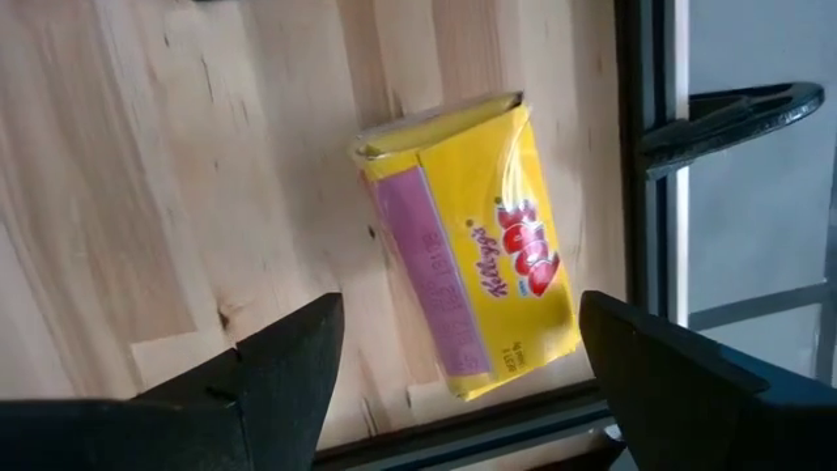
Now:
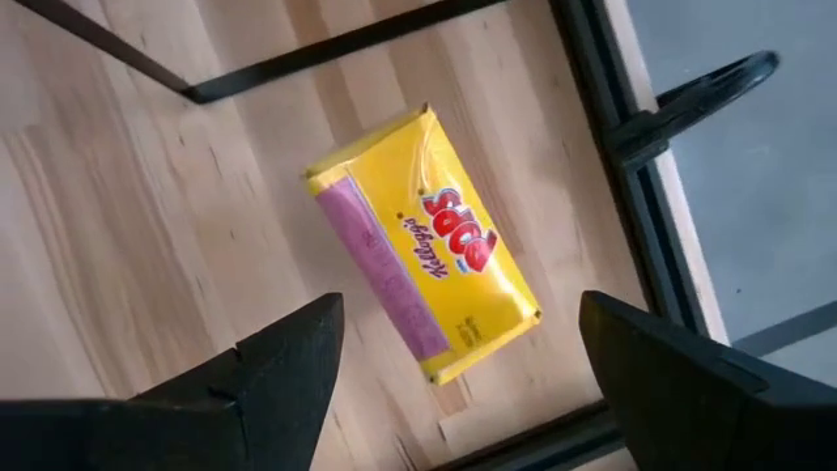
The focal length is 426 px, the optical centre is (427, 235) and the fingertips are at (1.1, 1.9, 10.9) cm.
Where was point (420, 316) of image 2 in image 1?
[466, 334]
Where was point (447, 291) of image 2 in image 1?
[502, 312]
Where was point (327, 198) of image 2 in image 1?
[388, 187]
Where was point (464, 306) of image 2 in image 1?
[516, 331]
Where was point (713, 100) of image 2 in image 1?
[754, 125]
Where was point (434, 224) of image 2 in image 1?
[505, 239]
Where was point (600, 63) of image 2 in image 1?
[652, 55]
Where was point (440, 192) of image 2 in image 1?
[517, 204]
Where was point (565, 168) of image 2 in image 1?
[585, 161]
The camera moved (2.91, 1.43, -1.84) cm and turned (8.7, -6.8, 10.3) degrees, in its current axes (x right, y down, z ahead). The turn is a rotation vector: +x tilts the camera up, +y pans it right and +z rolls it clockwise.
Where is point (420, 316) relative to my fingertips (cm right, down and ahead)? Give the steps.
Match in image 1: (466, 334)
Lens distortion: small
Without the rotation = (466, 334) rotated by (-8.7, 6.8, -10.3) degrees = (545, 394)
Disparity in x = 545 - 420 = 125 px
Pixels from centre = 545 - 427 = 118 px
Depth = (focal length · move right - pixels from centre · move ahead) / disparity = (426 · 2.91 - 118 · (-1.84)) / 125 = (1239.66 - (-217.12)) / 125 = 1456.78 / 125 = 11.7 cm
Right of the camera = (x - centre x) · depth / focal length = (420 - 427) · 11.7 / 426 = -0.2 cm
Down from the camera = (y - centre y) · depth / focal length = (316 - 235) · 11.7 / 426 = 2.2 cm
From the fingertips = (right, down, depth) - fingertips = (-0.2, 2.2, 11.7) - (1.1, 1.9, 10.9) = (-1.3, 0.3, 0.8) cm
Would closing now pinch that exact spot? maybe
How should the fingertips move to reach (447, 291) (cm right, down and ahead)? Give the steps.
Match in image 1: (502, 312)
Lens distortion: small
Without the rotation = (502, 312) rotated by (-8.7, 6.8, -10.3) degrees = (579, 364)
Disparity in x = 579 - 447 = 132 px
Pixels from centre = 579 - 427 = 152 px
Depth = (focal length · move right - pixels from centre · move ahead) / disparity = (426 · 2.91 - 152 · (-1.84)) / 132 = (1239.66 - (-279.68)) / 132 = 1519.34 / 132 = 11.5 cm
Right of the camera = (x - centre x) · depth / focal length = (447 - 427) · 11.5 / 426 = 0.5 cm
Down from the camera = (y - centre y) · depth / focal length = (291 - 235) · 11.5 / 426 = 1.5 cm
From the fingertips = (right, down, depth) - fingertips = (0.5, 1.5, 11.5) - (1.1, 1.9, 10.9) = (-0.6, -0.4, 0.6) cm
Would closing now pinch that exact spot? maybe
